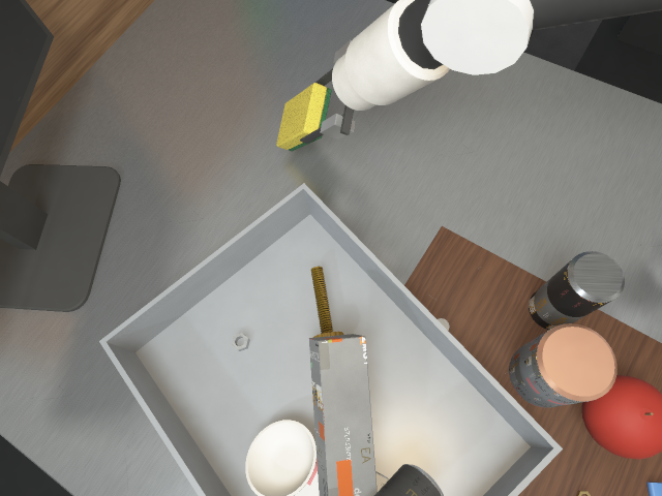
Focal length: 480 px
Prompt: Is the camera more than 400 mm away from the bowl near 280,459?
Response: Yes

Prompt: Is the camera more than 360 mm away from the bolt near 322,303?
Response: Yes

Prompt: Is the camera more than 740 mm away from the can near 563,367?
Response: No

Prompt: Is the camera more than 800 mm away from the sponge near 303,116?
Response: No

